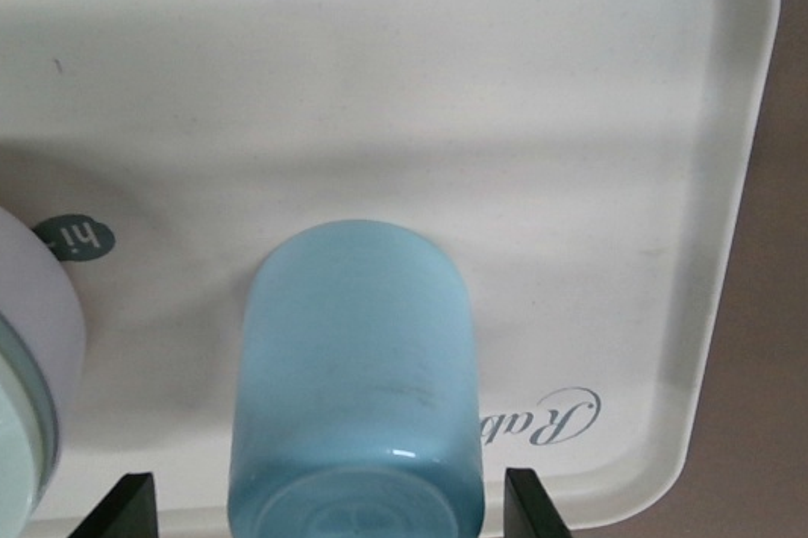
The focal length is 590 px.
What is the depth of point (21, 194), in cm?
17.3
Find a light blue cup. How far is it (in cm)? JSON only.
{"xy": [357, 499], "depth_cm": 11.8}
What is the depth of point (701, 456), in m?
0.232
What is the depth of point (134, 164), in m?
0.170
